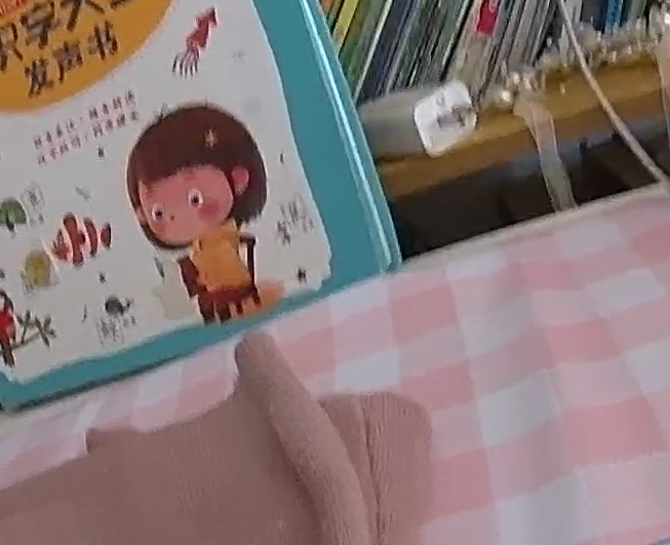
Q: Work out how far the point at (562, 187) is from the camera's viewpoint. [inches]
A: 14.4 inches
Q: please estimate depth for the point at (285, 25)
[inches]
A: 13.6 inches
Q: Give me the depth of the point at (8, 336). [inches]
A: 16.0 inches
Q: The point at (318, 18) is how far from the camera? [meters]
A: 0.352 meters
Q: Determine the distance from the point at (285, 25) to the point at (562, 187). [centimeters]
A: 15.2 centimeters
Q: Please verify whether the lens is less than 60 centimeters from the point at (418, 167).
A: yes
